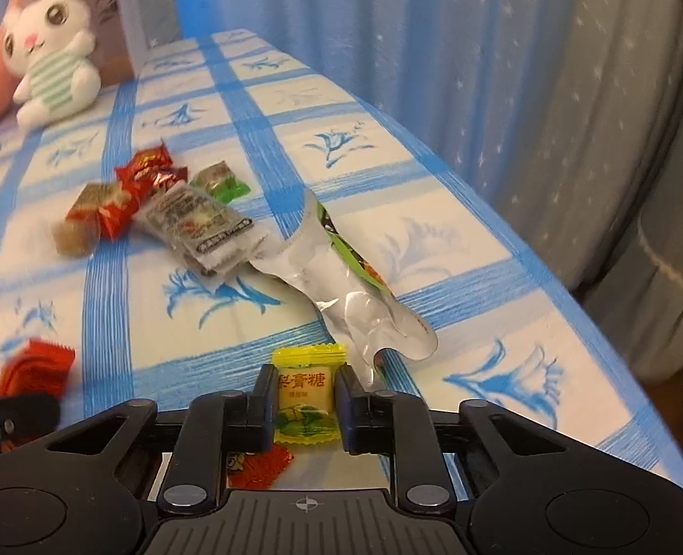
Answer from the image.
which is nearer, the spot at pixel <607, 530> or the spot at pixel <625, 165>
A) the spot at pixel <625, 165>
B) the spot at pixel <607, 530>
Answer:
B
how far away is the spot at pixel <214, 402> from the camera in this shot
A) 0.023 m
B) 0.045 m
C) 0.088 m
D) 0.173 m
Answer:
C
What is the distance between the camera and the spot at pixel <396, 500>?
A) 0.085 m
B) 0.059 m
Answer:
B
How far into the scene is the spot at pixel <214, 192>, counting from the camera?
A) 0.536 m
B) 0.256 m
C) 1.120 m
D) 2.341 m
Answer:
B
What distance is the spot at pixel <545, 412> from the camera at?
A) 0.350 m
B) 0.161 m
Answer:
B
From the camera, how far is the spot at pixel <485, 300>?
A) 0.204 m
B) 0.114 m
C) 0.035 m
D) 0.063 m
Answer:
A
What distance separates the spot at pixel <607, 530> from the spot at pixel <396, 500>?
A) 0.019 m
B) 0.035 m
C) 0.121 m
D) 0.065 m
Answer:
B
